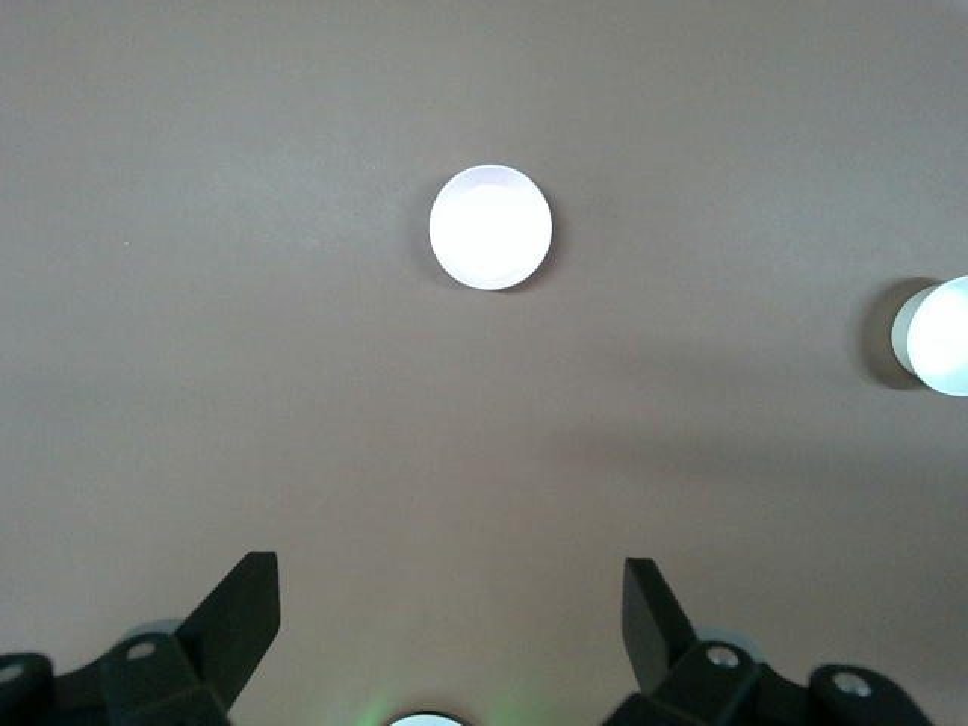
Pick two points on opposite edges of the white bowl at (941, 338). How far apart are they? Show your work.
Real size ≈ 9.8 cm
Edge pixels: (928, 288), (928, 387)
Size in pixels = 387 - 288 = 99 px
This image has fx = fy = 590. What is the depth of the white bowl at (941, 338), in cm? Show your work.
Depth = focal length · real size / size in pixels = 590 · 9.8 / 99 = 58.4 cm
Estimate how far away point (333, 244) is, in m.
0.624
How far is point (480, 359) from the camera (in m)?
0.636
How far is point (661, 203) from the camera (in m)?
0.600
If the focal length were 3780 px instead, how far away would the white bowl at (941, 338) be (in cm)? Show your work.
Depth = focal length · real size / size in pixels = 3780 · 9.8 / 99 = 374.2 cm
